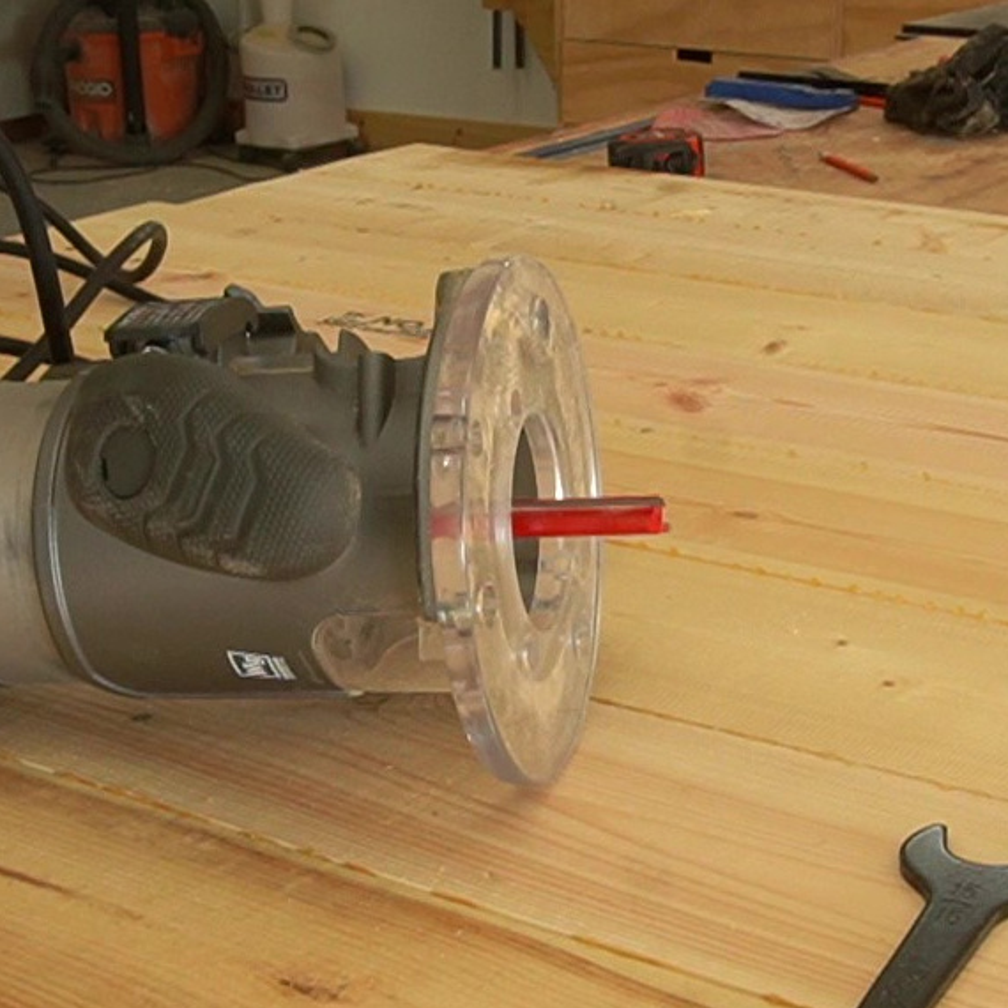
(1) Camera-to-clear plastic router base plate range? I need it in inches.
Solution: 38.4 inches
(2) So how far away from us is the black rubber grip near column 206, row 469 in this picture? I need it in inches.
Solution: 39.7 inches
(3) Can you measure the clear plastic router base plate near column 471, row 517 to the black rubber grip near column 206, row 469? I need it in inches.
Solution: 3.3 inches
